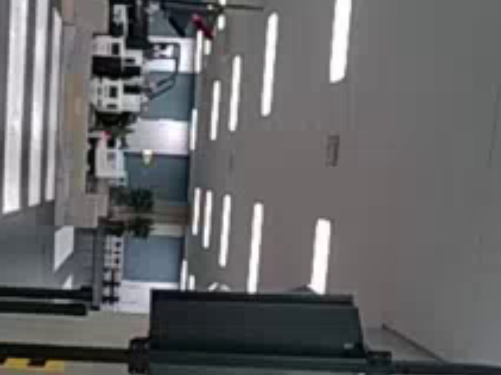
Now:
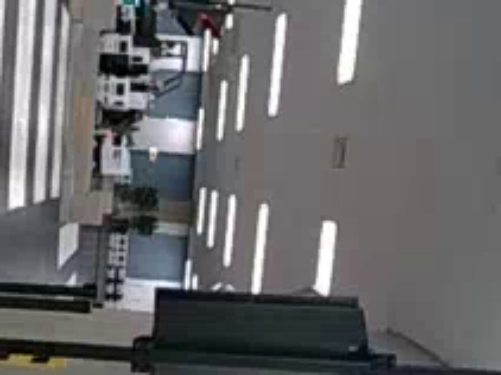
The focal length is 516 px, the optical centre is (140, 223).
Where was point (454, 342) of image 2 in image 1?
[449, 338]
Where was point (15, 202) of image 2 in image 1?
[10, 206]
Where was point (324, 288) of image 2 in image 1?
[319, 286]
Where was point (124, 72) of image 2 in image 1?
[117, 74]
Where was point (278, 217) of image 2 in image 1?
[273, 216]
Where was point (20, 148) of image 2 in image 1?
[14, 151]
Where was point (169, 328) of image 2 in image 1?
[165, 329]
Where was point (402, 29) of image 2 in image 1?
[392, 28]
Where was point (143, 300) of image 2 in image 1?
[139, 302]
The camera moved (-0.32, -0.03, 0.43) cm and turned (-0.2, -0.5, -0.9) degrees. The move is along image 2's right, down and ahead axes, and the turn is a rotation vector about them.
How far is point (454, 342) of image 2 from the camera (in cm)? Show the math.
Match in image 1: (449, 338)
Lens distortion: small
Without the rotation = (449, 338) rotated by (0.2, 0.5, 0.9) degrees = (453, 342)
Shift in x = 453 - 454 = -1 px, too small to triangulate
Depth by eye ≈ 255.9 cm
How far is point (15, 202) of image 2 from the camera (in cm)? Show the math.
Match in image 1: (10, 206)
Lens distortion: small
Without the rotation = (10, 206) rotated by (0.2, 0.5, 0.9) degrees = (15, 202)
Shift in x = 15 - 15 = 0 px, too small to triangulate
Depth by eye ≈ 437.0 cm
